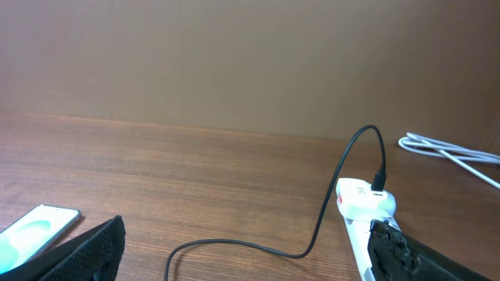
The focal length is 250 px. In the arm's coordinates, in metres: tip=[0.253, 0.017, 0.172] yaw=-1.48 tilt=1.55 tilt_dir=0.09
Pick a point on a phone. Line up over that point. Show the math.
Phone: at (33, 232)
Spot straight below the gripper: below the picture
Error right in the picture ≈ -0.256 m
Error up in the picture ≈ 0.160 m
Picture right, in the arm's axes = (cos(yaw), sin(yaw)) = (cos(-1.48), sin(-1.48)) = (0.091, -0.996)
Picture up, in the arm's axes = (-sin(yaw), cos(yaw)) = (0.996, 0.091)
Move = error right · picture right + error up · picture up = -0.256 · (0.091, -0.996) + 0.160 · (0.996, 0.091) = (0.136, 0.270) m
Target = tip + move = (0.253, 0.017) + (0.136, 0.270) = (0.389, 0.287) m
Length of the move = √(0.136² + 0.270²) = 0.302 m
Lined up before the move (within 0.02 m)? 0.302 ≥ 0.02, so no
